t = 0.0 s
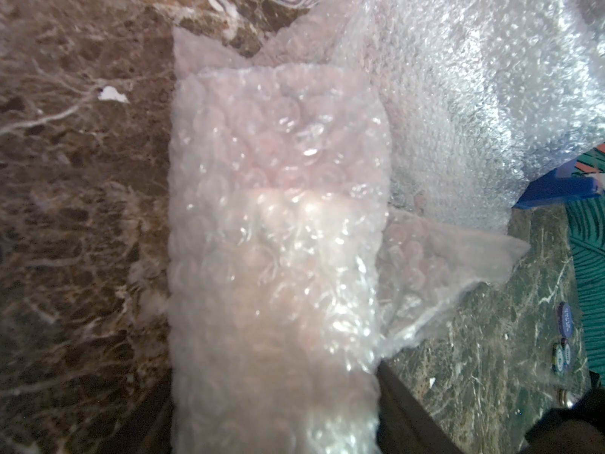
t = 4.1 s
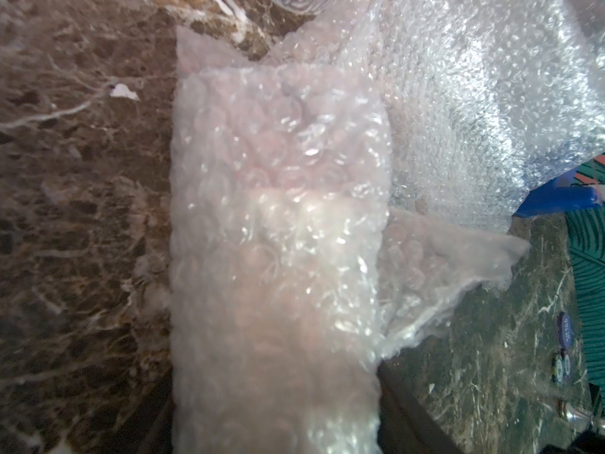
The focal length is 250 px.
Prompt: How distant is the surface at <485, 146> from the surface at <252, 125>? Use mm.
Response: Approx. 272 mm.

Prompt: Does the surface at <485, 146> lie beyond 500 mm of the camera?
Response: No.

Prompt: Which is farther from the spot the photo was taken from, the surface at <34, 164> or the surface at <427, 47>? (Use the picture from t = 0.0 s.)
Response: The surface at <427, 47>.

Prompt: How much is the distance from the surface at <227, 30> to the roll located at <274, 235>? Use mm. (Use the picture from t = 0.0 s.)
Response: Approx. 110 mm.

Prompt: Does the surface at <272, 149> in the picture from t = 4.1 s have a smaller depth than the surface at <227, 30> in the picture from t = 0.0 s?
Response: Yes.

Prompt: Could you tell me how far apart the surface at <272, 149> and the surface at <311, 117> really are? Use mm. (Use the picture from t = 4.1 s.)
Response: Approx. 16 mm.

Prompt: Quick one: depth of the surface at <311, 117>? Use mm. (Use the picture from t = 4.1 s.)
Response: Approx. 73 mm.

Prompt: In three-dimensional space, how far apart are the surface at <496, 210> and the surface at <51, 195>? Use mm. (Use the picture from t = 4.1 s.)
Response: Approx. 341 mm.

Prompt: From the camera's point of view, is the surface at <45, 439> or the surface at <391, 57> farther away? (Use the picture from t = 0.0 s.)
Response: The surface at <391, 57>.

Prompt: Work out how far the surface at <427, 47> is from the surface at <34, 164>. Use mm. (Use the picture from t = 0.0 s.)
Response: Approx. 264 mm.

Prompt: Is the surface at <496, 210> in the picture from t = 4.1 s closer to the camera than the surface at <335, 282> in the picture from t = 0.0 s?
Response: No.

